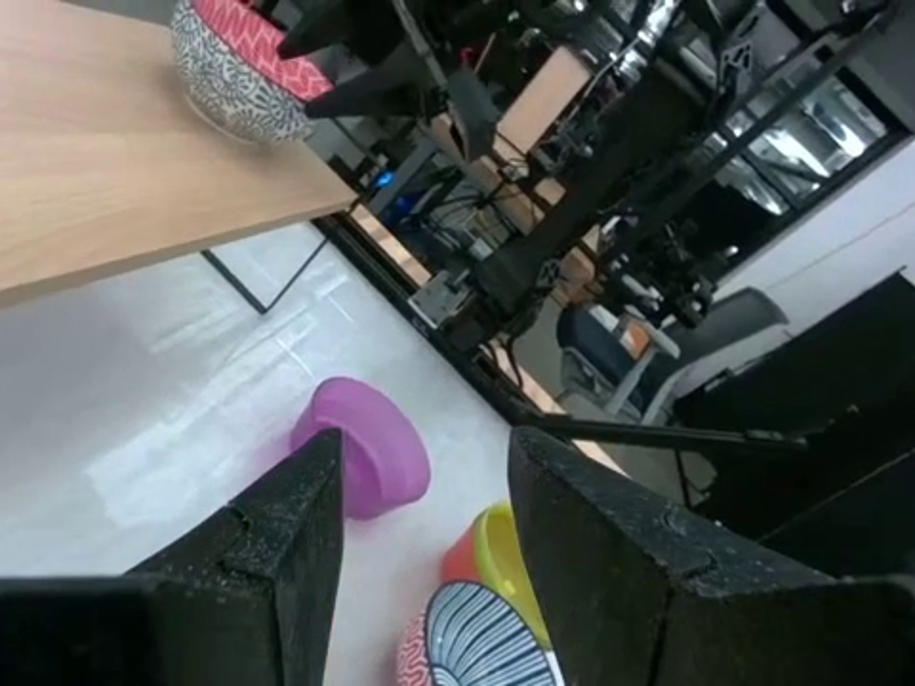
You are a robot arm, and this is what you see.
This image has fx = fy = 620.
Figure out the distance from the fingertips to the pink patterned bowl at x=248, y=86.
From the fingertips, the distance to the pink patterned bowl at x=248, y=86 comes to 34.6 cm.
